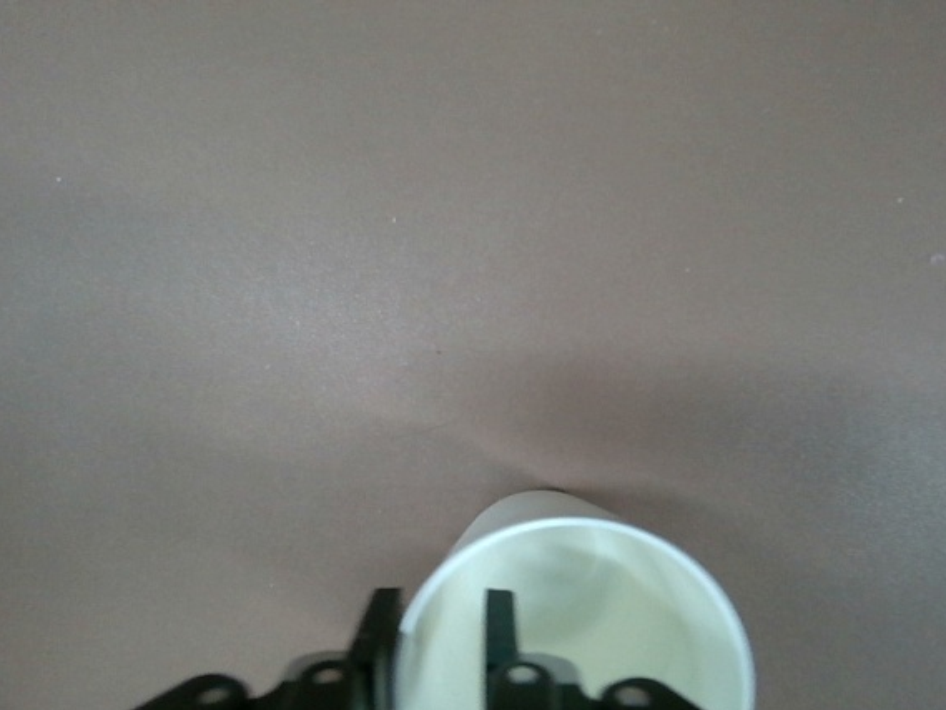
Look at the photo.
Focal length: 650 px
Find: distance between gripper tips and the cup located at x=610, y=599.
Distance from the claw tips to the cup is estimated at 6 centimetres.

